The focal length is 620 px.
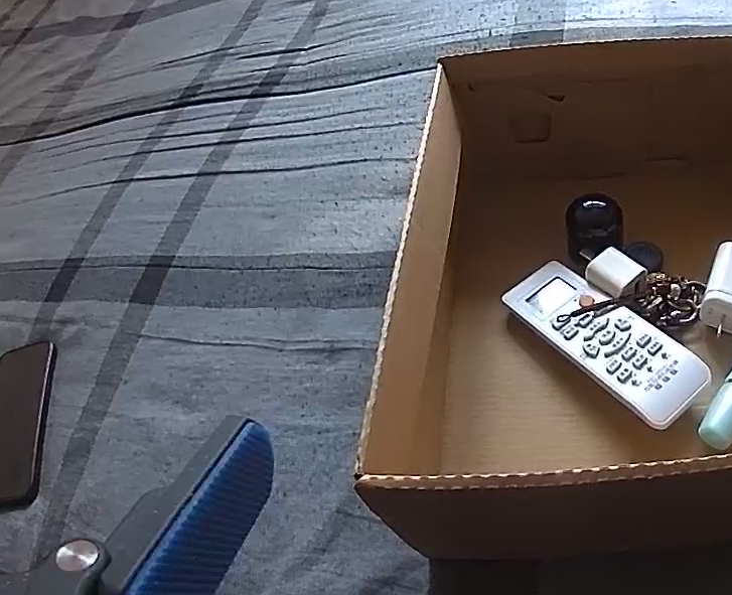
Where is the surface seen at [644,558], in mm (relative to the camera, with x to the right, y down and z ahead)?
(132, 135, 269)

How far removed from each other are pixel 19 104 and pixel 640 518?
1069mm

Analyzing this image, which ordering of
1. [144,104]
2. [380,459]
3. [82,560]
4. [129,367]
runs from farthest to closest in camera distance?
[144,104] > [129,367] > [380,459] > [82,560]

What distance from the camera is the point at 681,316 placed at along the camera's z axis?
337mm

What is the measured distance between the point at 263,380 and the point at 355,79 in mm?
367

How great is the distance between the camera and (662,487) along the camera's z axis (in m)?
0.198

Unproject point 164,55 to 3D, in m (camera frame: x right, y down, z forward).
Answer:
(-0.313, -0.340, 0.834)

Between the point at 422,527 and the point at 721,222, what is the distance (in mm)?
295

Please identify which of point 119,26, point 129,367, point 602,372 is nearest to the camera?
point 602,372

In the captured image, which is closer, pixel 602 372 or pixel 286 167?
pixel 602 372

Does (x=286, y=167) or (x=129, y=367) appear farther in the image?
(x=286, y=167)

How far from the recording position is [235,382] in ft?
1.391

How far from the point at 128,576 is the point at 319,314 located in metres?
0.363

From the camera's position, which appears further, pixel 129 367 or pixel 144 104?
pixel 144 104

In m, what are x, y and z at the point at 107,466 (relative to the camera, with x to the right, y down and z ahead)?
(-0.192, 0.121, 0.411)

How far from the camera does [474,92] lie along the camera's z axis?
0.413 metres

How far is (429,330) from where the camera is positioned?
1.021 feet

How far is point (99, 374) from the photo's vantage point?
47.2cm

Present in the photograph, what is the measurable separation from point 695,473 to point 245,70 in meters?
0.690

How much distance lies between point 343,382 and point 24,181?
23.28 inches

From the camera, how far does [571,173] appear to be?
17.49 inches

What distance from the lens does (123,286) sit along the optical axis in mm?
528

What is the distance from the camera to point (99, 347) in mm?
489
